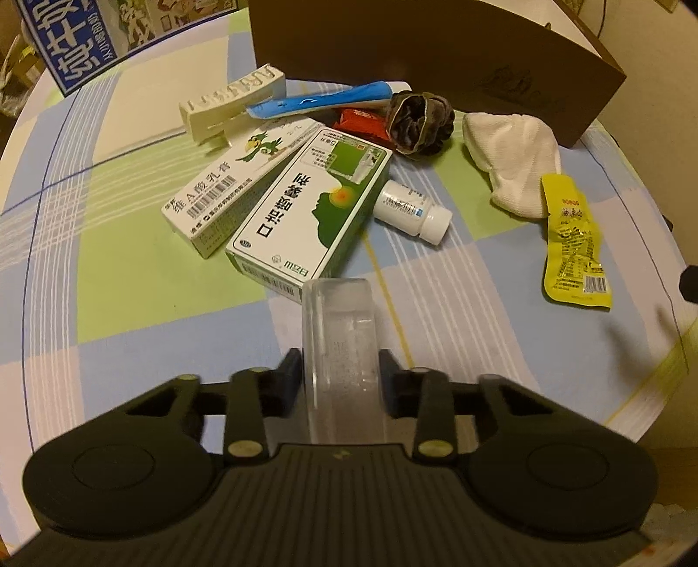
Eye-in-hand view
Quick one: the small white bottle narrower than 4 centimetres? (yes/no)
Yes
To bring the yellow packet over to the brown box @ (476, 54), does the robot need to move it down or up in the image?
Up
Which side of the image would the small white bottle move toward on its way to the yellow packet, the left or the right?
Right
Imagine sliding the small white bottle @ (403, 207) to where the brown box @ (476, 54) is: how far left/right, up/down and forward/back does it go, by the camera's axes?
Right 7.2 centimetres / up 14.0 centimetres / forward 0.8 centimetres
